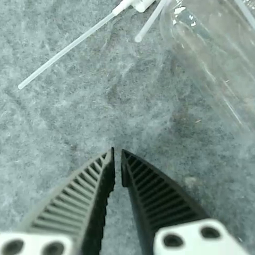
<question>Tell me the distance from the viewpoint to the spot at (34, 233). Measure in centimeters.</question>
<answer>7.8</answer>
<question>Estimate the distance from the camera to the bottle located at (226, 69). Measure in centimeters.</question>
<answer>14.6</answer>
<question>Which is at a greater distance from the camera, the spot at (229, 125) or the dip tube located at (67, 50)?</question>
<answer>dip tube located at (67, 50)</answer>
